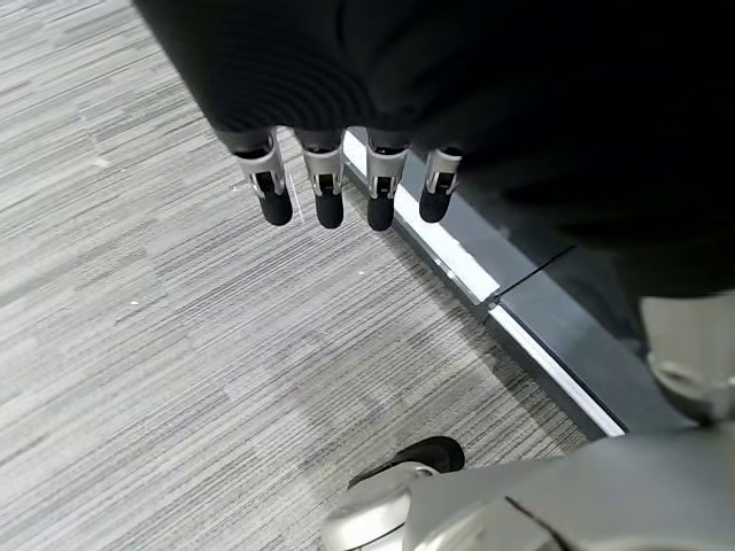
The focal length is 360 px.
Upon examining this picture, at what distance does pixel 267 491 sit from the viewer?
0.58m

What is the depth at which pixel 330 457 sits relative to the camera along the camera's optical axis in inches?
23.43

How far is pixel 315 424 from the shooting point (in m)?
0.62

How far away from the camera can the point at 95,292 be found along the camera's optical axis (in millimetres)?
767

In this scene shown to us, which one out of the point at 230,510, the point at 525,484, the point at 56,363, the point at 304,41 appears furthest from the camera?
the point at 56,363

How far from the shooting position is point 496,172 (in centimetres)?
8.3

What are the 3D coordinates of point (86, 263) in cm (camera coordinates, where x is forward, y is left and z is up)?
(80.6, 64.2, 7.6)

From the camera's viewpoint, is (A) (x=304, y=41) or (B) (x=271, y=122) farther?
(B) (x=271, y=122)

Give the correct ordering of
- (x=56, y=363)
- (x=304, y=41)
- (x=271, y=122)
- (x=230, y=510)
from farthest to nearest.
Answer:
(x=56, y=363), (x=230, y=510), (x=271, y=122), (x=304, y=41)

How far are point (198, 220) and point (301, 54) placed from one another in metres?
0.89

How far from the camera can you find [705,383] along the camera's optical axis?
0.11m

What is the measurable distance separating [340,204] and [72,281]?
2.896 feet

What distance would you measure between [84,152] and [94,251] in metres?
0.37

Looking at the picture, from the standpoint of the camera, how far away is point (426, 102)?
72mm

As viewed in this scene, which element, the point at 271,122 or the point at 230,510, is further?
the point at 230,510

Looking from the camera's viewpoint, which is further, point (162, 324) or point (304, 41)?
point (162, 324)

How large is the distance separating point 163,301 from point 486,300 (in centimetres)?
63.8

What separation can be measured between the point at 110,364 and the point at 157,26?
0.80 m

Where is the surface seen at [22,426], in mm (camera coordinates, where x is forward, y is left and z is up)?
(644, 632, -232)

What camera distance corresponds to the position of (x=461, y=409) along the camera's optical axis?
618 millimetres

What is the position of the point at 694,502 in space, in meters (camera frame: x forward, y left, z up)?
(0.091, -0.081, -0.052)

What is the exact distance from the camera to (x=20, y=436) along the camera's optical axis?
63.6cm

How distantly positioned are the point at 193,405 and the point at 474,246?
0.56 metres
